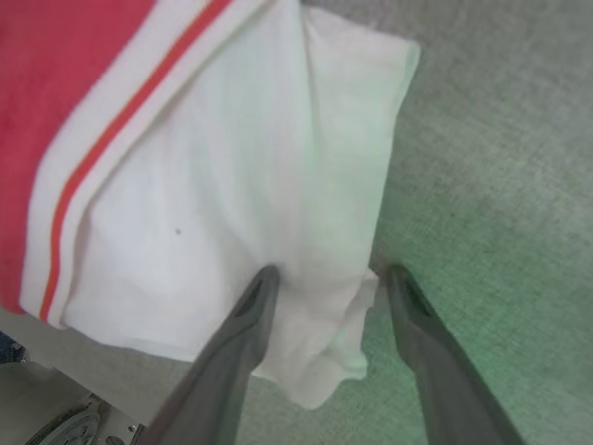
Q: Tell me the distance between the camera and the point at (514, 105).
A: I'd estimate 73 mm.
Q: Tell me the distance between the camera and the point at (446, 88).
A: I'd estimate 76 mm.
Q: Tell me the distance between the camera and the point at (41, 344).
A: I'd estimate 145 mm.
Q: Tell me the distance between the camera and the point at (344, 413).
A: I'd estimate 111 mm.
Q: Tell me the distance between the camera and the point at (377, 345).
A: I'd estimate 99 mm.
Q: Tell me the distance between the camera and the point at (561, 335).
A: I'd estimate 84 mm.
